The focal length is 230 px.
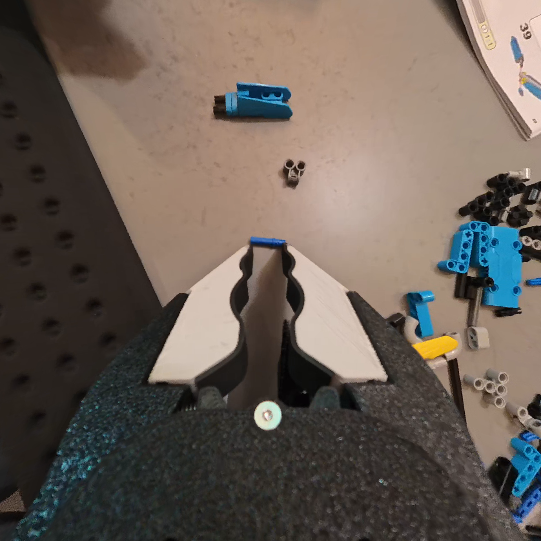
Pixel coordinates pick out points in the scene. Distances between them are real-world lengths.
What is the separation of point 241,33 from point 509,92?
211 mm

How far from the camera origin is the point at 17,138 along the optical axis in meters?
0.133

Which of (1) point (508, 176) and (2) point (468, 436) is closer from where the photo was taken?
(2) point (468, 436)

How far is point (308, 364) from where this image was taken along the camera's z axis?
68mm

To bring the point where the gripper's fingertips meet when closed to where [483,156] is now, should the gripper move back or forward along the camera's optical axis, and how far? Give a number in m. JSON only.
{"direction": "forward", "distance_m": 0.022}

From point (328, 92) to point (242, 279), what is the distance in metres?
0.164

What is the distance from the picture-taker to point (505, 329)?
0.536 ft

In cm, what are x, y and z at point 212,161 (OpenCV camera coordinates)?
(-4.1, -7.7, 16.1)

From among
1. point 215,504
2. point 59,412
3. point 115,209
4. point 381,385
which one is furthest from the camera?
point 115,209

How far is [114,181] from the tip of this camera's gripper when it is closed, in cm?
11.5

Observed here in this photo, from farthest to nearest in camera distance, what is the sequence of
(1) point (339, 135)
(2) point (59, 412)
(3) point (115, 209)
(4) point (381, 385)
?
(1) point (339, 135), (3) point (115, 209), (2) point (59, 412), (4) point (381, 385)

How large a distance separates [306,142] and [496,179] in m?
0.141

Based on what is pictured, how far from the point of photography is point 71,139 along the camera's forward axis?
143mm

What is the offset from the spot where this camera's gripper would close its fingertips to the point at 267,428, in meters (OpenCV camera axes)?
(0.000, 0.050, -0.101)

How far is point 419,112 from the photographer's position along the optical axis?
174 millimetres

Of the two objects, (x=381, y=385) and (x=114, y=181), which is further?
(x=114, y=181)

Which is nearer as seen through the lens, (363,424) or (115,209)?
(363,424)

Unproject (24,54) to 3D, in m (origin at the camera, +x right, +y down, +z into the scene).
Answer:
(-0.155, -0.136, 0.143)

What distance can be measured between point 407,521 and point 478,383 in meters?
0.170

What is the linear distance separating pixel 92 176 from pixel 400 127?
219 millimetres

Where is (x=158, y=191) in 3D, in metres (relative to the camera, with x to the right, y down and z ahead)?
(-0.077, -0.055, 0.156)

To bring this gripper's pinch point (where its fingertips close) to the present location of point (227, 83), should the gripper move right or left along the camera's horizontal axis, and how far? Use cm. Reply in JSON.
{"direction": "left", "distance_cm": 3.1}

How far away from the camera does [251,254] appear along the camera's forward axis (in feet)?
0.460

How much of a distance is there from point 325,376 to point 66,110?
0.218 metres

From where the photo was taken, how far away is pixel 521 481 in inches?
5.81

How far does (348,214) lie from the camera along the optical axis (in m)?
0.164

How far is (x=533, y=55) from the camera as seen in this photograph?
0.594ft
